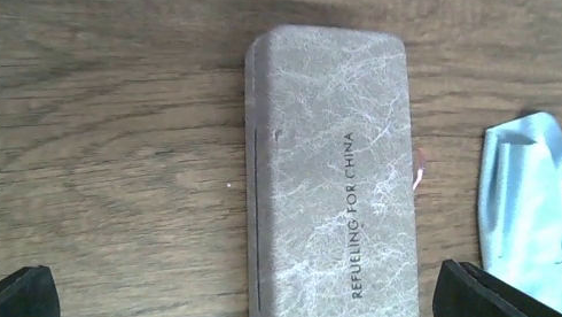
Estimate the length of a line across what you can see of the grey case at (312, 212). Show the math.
Actual span: about 7.0 cm
Opposite edges: (249, 214), (413, 211)
Span in pixels = sqrt((413 - 249)^2 + (214 - 211)^2) = 164 px
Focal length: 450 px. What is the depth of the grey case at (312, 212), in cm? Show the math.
Depth = focal length * actual span / span in pixels = 450 * 7.0 / 164 = 19.2 cm
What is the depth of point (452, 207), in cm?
23.7
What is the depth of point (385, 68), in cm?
19.4
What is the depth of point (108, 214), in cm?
19.1
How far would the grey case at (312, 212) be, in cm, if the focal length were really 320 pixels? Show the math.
Depth = focal length * actual span / span in pixels = 320 * 7.0 / 164 = 13.7 cm
